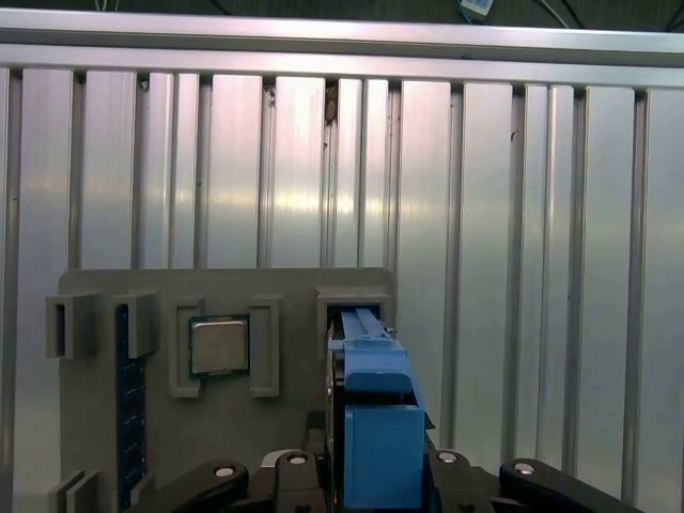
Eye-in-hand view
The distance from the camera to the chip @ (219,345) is 9.9 inches.
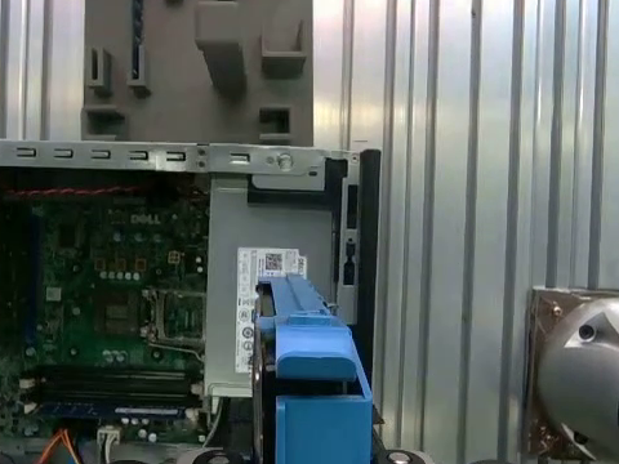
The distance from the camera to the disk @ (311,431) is 4.4 inches.
